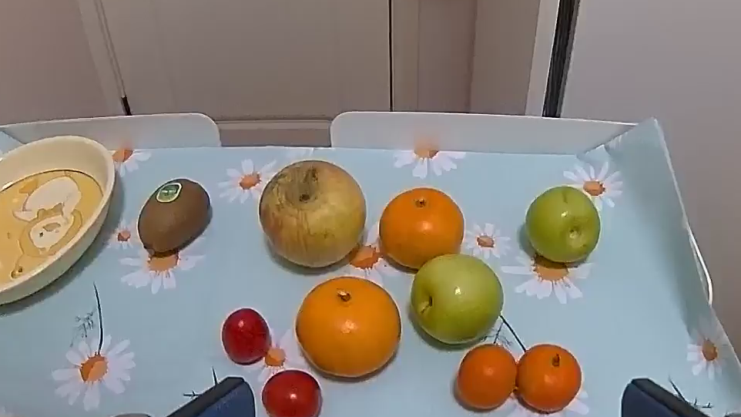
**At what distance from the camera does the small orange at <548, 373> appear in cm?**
31.2 centimeters

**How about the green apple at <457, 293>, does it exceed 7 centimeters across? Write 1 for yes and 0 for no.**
0

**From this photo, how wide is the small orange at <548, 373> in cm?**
3.7 centimeters

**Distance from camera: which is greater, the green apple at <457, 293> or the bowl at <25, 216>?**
the bowl

